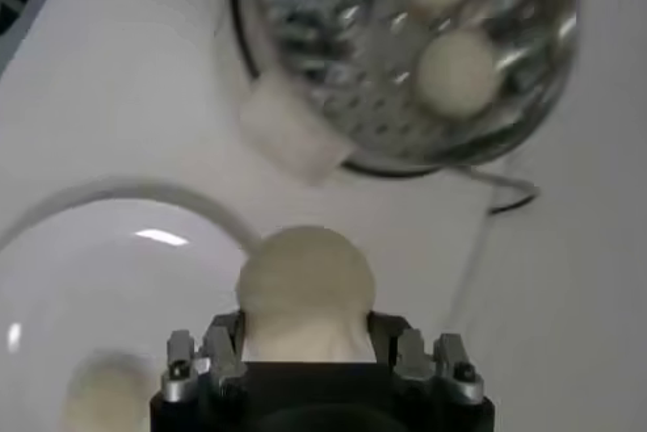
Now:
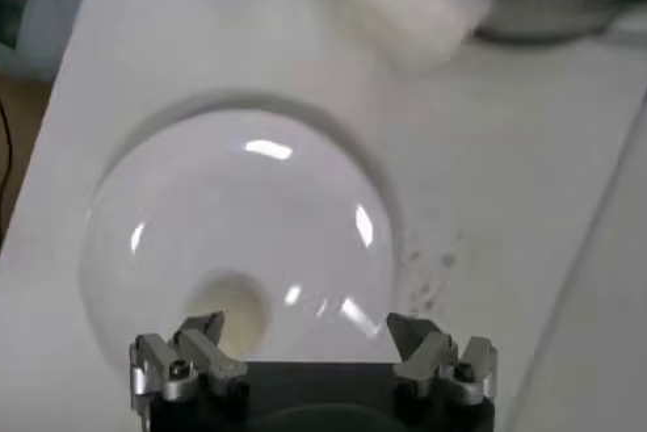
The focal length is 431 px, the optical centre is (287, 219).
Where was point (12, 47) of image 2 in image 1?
out of view
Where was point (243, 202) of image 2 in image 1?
[135, 284]
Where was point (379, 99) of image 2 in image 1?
[272, 196]
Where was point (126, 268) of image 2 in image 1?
[2, 346]
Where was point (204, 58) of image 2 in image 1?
[111, 146]
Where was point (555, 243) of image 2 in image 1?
[421, 333]
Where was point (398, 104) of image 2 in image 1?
[289, 202]
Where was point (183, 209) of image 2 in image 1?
[72, 287]
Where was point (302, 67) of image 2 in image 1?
[204, 163]
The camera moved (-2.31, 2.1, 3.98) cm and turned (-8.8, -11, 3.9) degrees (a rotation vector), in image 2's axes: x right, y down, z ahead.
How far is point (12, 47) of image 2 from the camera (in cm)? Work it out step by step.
In image 1: out of view, so can't triangulate
Estimated depth ≈ 88.1 cm
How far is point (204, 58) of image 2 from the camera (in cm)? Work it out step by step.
In image 1: (111, 146)
Lens distortion: small
With the camera's turn undone = (111, 146) rotated by (8.8, 11, -3.9) degrees = (191, 91)
Disparity in y = 91 - 58 = 33 px
Pixels from centre = 91 - 219 = -128 px
Depth = (focal length * move down - pixels from centre * move ahead) / disparity = (431 * 2.1 - (-128) * 3.98) / 33 = (905.1 - (-509.44)) / 33 = 1414.54 / 33 = 42.9 cm
